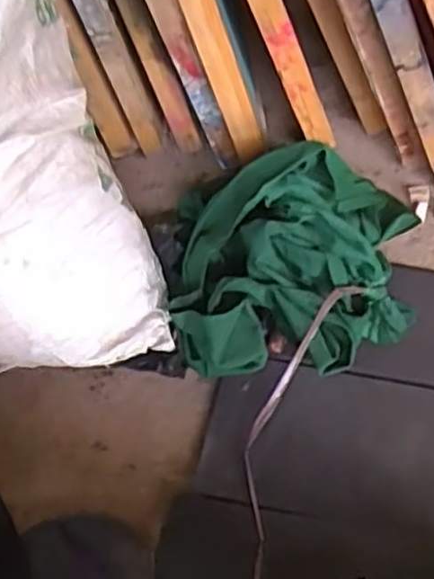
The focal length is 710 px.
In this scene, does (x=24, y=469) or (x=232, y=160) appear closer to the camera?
(x=24, y=469)

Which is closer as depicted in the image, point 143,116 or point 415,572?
point 415,572

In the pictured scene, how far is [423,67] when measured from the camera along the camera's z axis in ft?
2.665

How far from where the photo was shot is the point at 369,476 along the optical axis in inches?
29.06

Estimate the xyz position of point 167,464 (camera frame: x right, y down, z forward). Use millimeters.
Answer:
(-51, 188, 782)

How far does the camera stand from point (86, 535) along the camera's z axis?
711 mm

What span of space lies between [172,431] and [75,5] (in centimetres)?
49.6

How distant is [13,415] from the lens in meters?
0.802

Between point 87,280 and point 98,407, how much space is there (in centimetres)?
15.2

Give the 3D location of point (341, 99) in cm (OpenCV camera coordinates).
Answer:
(19.5, -29.8, 109.9)

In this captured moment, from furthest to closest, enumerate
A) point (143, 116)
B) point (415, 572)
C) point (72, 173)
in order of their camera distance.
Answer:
point (143, 116) > point (72, 173) > point (415, 572)

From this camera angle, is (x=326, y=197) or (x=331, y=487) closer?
(x=331, y=487)

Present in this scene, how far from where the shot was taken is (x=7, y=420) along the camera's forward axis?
79.8 cm

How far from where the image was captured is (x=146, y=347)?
2.654 ft

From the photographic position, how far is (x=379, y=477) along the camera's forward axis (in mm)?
737

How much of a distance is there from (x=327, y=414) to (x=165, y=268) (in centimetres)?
25.6

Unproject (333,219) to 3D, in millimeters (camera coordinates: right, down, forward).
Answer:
(141, -83, 845)

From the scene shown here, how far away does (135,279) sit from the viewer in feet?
2.638

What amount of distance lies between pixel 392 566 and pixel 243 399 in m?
0.235

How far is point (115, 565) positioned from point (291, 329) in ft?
0.971

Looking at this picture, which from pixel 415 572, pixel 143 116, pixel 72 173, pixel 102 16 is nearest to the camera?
pixel 415 572

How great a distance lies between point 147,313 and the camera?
813mm

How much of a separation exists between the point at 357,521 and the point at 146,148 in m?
0.567
